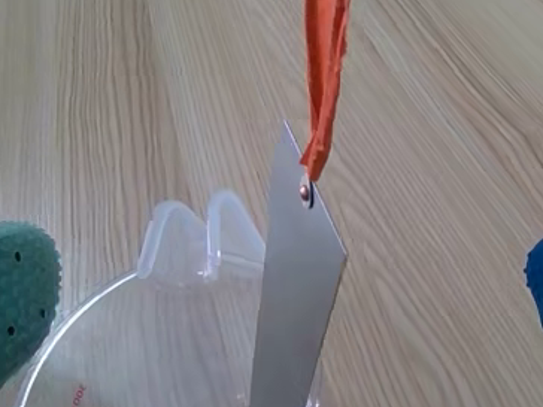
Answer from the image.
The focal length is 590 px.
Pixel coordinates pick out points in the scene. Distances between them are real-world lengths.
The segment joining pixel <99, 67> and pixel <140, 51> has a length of 3.4cm.
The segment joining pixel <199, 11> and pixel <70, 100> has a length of 12.2cm.
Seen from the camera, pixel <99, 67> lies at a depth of 46.7cm.
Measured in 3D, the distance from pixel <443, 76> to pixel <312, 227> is 25.4cm.
